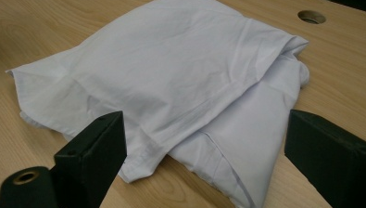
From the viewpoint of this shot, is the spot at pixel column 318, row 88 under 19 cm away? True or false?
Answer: False.
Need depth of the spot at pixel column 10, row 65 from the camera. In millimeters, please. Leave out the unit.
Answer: 301
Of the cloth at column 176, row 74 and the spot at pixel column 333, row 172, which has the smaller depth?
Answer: spot at pixel column 333, row 172
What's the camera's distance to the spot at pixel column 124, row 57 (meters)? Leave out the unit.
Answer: 0.228
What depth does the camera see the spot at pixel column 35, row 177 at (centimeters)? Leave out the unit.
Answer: 5.9
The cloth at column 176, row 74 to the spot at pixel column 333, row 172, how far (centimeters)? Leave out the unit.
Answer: 17.3
